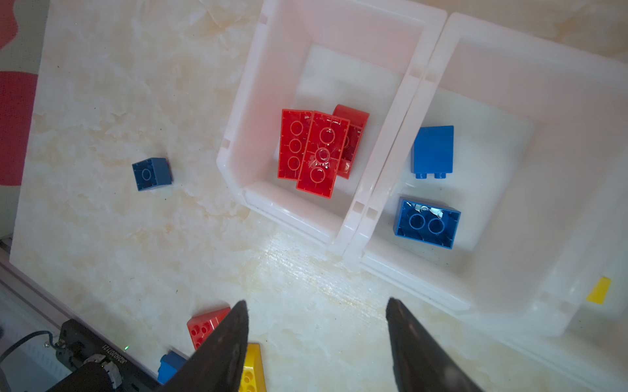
Pushing the small red lego at x=330, y=127 in a straight line until it touches the small blue brick at x=151, y=170: which way does the small red lego at x=330, y=127 travel in the camera's view, left or right?
left
If a robot that mixes up left and right were told to grab the one on the right in this view, which of the small blue brick at x=151, y=170 or the small red lego at x=330, y=127 would it grab?
the small blue brick
